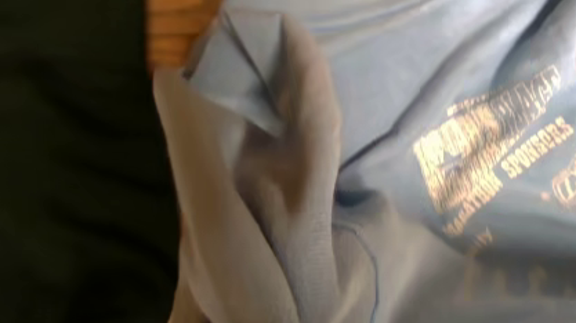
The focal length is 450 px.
* **the spot at (362, 159) camera depth:** 27 cm.
* **the spot at (79, 290) depth (from camera):** 27 cm.
* **depth reading for the spot at (79, 265):** 27 cm.
* **distance from camera to the spot at (71, 127):** 25 cm.
